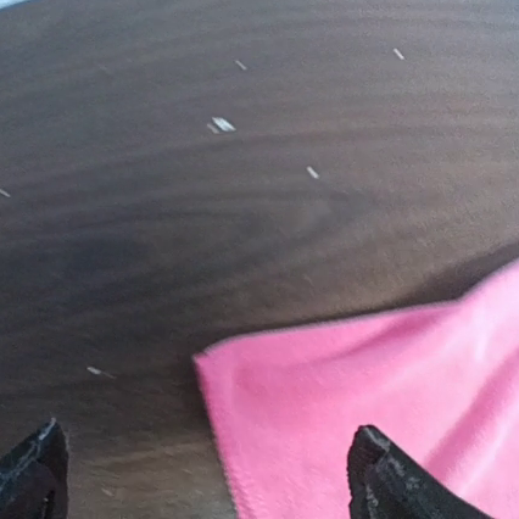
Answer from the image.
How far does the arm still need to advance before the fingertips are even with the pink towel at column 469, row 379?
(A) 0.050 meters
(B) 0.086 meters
A
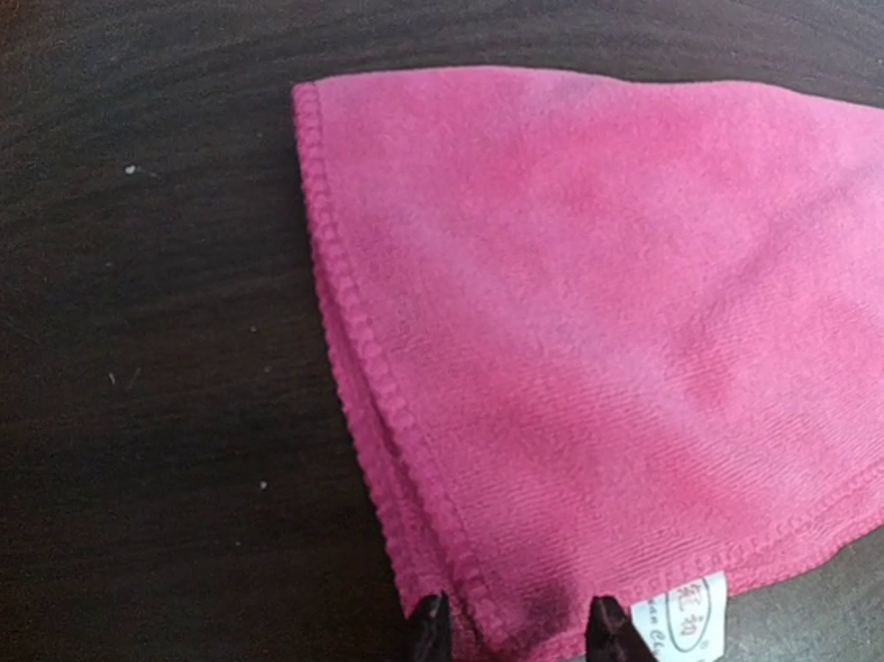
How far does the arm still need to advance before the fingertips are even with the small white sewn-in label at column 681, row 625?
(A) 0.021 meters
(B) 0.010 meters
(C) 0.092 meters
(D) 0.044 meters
B
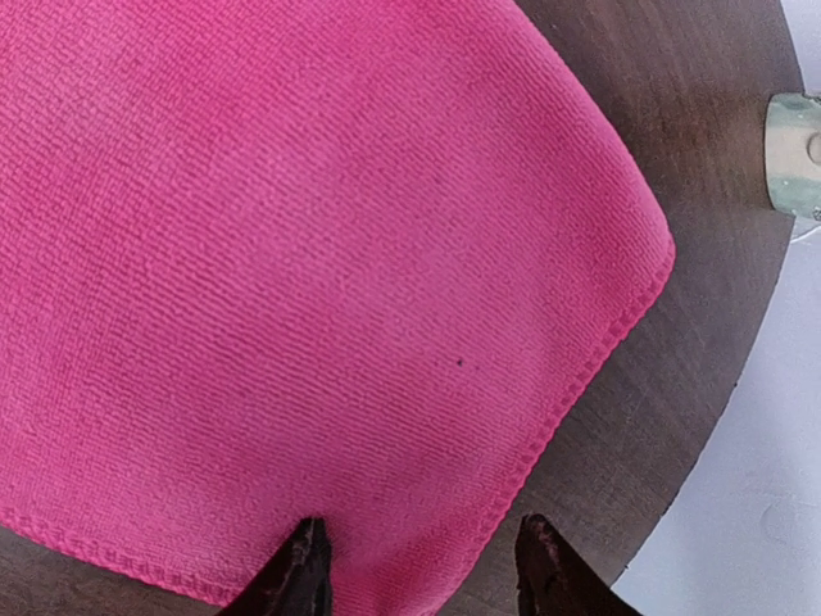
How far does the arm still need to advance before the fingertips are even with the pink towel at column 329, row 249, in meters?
0.010 meters
